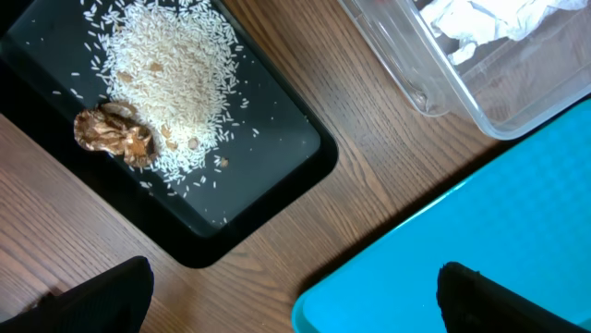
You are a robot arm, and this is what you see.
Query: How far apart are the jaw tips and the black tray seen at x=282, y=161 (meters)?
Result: It's 0.205 metres.
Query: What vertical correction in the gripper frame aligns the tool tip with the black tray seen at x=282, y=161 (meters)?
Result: Move 0.052 metres down.
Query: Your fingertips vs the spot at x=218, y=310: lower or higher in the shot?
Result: In the shot, the fingertips appear higher than the spot at x=218, y=310.
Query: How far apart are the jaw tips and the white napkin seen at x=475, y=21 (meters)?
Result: It's 0.239 metres.
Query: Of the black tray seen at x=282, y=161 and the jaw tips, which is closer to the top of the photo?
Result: The black tray seen at x=282, y=161 is closer to the top edge than the jaw tips.
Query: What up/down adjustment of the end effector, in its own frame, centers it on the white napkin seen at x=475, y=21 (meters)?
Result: You'd move 0.072 metres up.
